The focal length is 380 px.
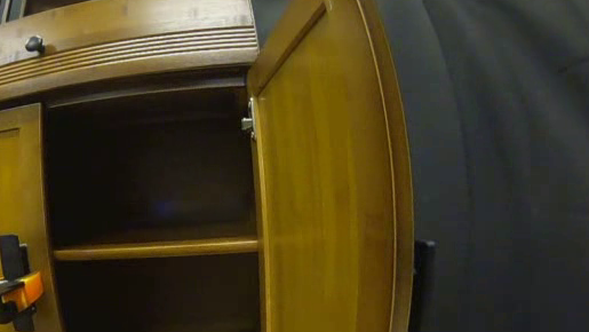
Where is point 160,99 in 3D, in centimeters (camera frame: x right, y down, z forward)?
(-19.0, -11.7, 50.7)

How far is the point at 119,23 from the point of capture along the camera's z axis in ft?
1.46

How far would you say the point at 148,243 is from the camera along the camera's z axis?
19.12 inches

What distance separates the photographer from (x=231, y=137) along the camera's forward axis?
868 millimetres

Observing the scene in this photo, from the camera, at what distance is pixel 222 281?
843 mm

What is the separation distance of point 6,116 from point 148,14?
10.54 inches

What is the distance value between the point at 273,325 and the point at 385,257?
28.7 cm

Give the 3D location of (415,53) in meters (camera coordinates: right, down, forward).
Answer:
(0.419, -0.422, 1.118)

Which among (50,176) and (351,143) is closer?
(351,143)

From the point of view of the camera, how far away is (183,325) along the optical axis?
2.653ft

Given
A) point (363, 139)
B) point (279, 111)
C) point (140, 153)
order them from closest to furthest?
point (363, 139) → point (279, 111) → point (140, 153)

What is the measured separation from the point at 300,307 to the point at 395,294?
159 millimetres

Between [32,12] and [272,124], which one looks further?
[32,12]

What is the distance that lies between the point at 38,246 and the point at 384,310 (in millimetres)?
461

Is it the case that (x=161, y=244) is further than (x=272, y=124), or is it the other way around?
(x=161, y=244)

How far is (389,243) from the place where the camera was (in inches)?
6.58

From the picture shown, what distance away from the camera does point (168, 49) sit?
44.7 centimetres

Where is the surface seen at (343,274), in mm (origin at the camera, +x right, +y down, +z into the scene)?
(32, 71, 210)

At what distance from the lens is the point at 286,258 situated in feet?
1.12

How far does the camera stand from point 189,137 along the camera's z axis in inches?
33.58

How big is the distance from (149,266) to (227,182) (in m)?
0.30

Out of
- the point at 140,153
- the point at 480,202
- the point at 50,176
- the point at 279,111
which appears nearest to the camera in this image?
the point at 279,111

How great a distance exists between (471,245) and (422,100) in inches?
20.31
